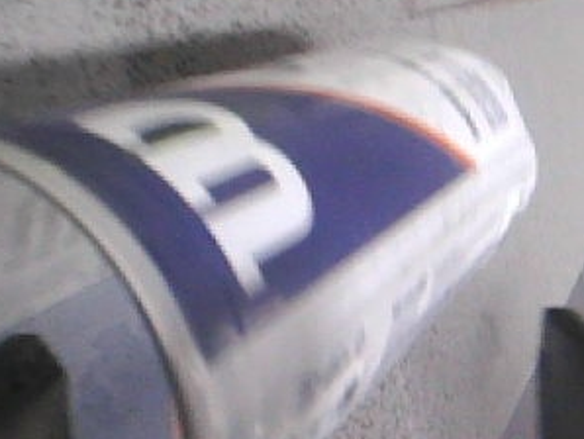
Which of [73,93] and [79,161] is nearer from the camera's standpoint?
[79,161]

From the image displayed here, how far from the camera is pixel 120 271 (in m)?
0.117

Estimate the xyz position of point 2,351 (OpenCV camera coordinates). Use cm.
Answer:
(-3.2, 1.4, 10.6)

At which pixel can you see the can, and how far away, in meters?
(324, 195), 0.157 meters

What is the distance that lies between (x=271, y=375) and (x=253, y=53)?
16.4 centimetres

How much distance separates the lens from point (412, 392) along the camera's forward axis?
0.358 metres

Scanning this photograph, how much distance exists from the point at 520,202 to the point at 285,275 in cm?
12.8

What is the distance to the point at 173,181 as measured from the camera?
13.2 centimetres

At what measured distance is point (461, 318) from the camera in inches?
16.50

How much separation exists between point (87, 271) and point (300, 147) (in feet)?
0.150

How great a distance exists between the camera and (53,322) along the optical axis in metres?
0.168

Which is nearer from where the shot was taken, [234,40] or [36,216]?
[36,216]

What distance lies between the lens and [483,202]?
0.702ft

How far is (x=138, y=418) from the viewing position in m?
0.165

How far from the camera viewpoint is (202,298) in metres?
0.124

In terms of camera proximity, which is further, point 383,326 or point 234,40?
point 234,40

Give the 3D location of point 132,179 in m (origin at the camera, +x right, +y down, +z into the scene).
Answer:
(-0.021, -0.005, 0.127)
